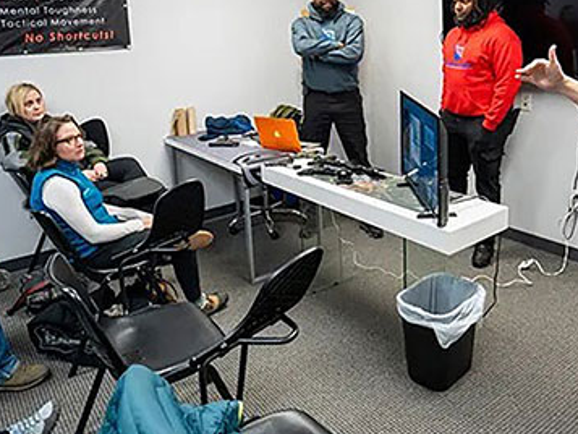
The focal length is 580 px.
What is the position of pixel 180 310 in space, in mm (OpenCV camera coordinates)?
(-402, 347, 2243)

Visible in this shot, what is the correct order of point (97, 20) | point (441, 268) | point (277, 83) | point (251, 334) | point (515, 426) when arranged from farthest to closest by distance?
point (277, 83) > point (97, 20) > point (441, 268) > point (515, 426) > point (251, 334)

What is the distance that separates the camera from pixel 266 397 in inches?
98.1

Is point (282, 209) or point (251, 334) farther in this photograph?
point (282, 209)

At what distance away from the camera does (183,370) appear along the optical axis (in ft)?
6.03

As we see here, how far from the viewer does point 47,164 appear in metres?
2.60

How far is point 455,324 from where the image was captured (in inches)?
88.4

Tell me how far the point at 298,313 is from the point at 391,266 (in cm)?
78

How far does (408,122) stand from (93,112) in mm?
2535

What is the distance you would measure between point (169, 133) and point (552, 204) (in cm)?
278

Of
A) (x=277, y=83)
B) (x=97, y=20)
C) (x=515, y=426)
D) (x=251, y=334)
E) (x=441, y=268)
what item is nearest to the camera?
(x=251, y=334)

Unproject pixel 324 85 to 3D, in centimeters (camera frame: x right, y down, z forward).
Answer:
(27, -98, 423)

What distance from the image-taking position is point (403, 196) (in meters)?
2.50

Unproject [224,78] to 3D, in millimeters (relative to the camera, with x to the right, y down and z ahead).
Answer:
(-504, -1094, 4568)

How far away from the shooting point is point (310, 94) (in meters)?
4.35

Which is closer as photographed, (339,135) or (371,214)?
(371,214)

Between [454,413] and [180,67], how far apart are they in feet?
10.4

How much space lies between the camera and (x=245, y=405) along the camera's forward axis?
2451 mm

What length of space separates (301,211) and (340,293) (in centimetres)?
114

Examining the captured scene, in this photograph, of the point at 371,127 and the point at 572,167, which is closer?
the point at 572,167

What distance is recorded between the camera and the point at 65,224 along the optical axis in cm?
259

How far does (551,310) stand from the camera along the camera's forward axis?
295cm

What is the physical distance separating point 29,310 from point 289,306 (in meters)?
2.07
